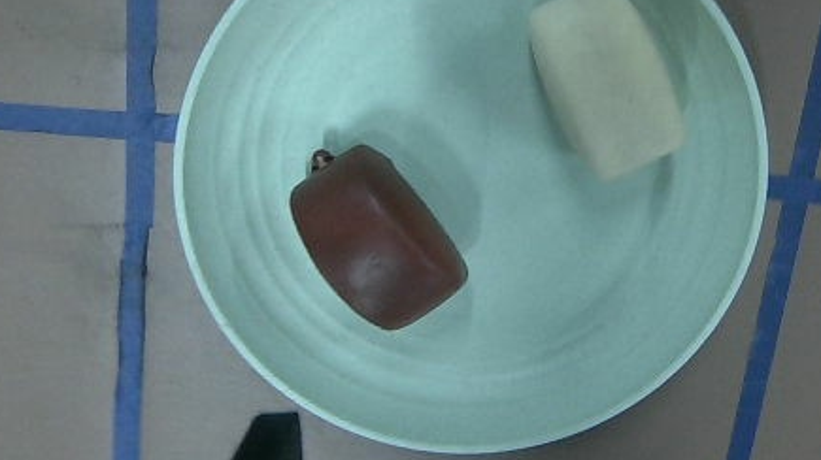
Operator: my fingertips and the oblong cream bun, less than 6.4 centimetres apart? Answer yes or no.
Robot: no
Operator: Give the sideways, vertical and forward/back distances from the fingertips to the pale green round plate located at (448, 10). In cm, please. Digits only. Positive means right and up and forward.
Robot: [-2.8, 8.0, 15.2]
